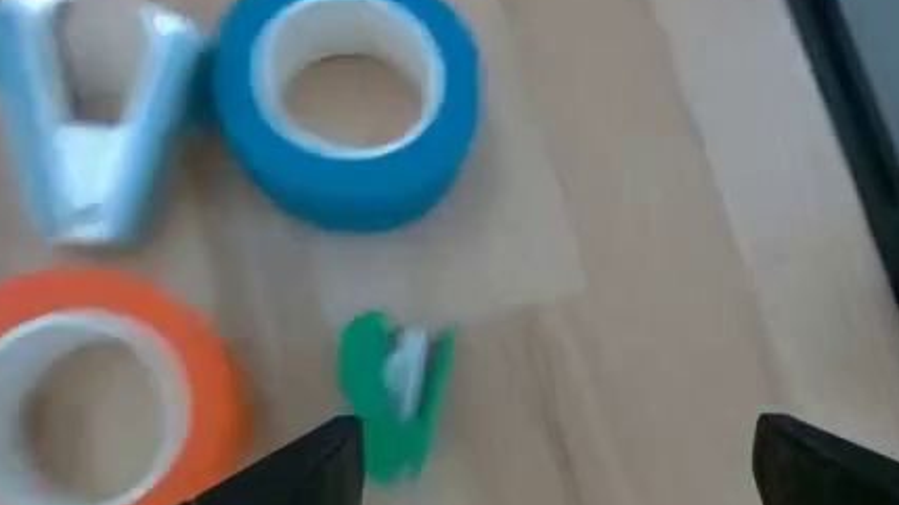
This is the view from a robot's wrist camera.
### To help someone find the pale blue staple remover at x=84, y=160, should I tell them to look right of the blue tape roll at x=346, y=86 in the image?
[A] yes
[B] no
[B] no

### Which half of the picture would contain the orange-red tape roll at x=70, y=418, right or left, after a flip that keeps the left and right edges where they are?
[A] left
[B] right
[A] left

### Suppose the orange-red tape roll at x=70, y=418 got nudged directly toward the blue tape roll at x=346, y=86. Would it move to the left or right in the image?
[A] left
[B] right
[B] right

### If you cut the photo vertically between the pale blue staple remover at x=84, y=160 and the small green staple remover at x=395, y=397, would the small green staple remover at x=395, y=397 be on the right-hand piece?
[A] yes
[B] no
[A] yes

